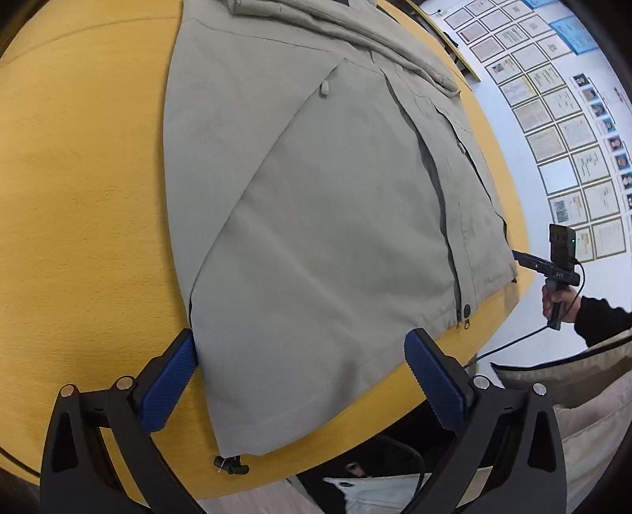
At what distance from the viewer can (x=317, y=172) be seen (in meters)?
0.155

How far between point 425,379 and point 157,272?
0.138m

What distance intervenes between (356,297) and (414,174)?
136 mm

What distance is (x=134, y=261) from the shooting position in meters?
0.103

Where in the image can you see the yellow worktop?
(79, 198)

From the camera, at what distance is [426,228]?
203 millimetres

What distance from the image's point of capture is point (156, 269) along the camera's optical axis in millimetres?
109

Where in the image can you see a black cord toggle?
(231, 465)

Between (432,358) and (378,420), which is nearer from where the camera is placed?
(432,358)

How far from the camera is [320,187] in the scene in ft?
0.508

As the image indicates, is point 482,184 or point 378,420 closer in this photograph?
point 378,420

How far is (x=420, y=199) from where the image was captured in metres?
0.203

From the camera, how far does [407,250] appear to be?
7.13 inches

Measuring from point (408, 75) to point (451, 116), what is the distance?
107 millimetres

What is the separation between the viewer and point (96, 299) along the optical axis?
0.292ft

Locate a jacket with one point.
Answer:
(316, 206)

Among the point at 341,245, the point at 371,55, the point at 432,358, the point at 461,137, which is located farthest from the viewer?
the point at 461,137

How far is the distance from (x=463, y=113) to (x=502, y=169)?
12.54 inches

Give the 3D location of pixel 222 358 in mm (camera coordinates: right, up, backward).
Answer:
(-41, -49, -110)

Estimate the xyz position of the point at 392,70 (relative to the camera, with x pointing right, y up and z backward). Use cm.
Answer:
(11.9, 25.3, -23.8)
